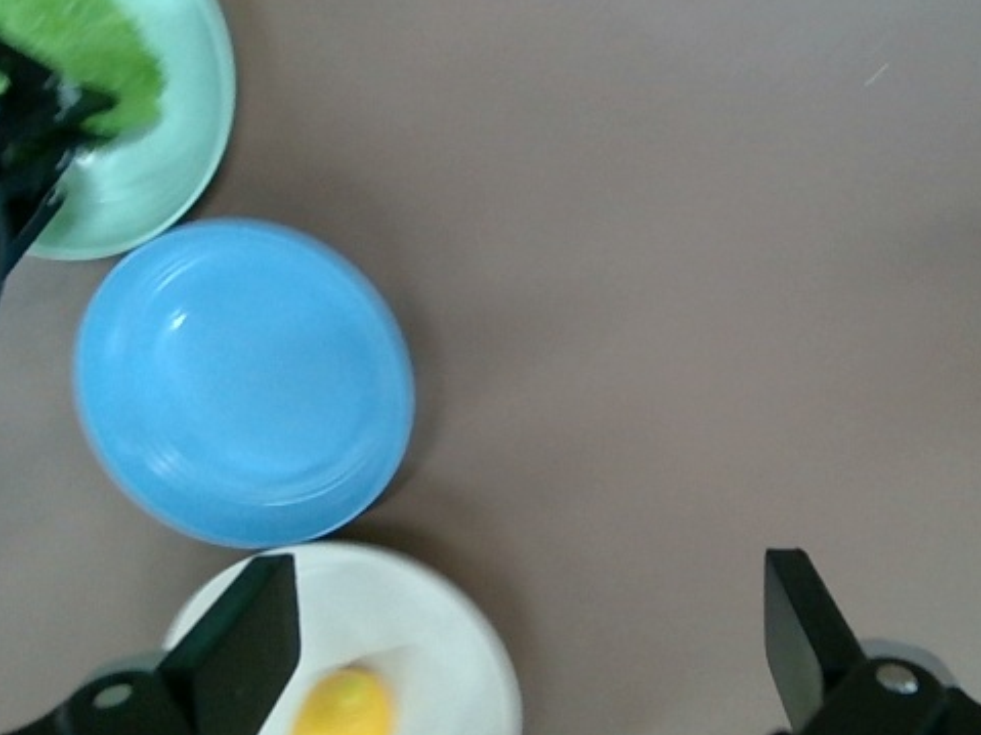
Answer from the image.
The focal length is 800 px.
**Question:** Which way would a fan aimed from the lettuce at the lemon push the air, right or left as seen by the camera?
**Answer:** Right

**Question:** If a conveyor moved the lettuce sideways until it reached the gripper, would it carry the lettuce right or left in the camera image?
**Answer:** Right

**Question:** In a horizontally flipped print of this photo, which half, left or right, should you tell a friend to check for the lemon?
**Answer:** Right

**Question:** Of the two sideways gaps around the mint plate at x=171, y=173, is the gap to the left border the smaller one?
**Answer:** Yes

